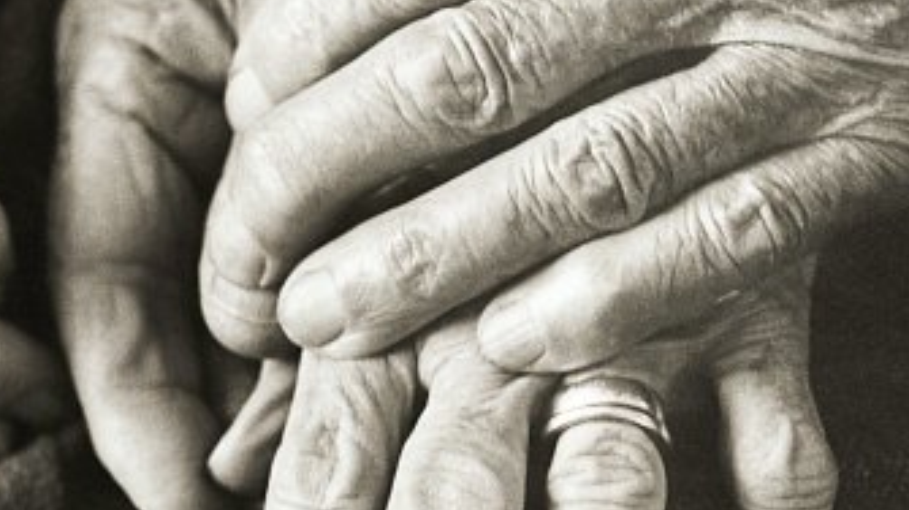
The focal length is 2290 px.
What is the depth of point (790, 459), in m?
0.398
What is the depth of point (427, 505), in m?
0.387
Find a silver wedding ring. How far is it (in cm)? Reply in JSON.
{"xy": [606, 405], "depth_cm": 39.7}
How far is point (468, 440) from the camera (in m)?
0.393
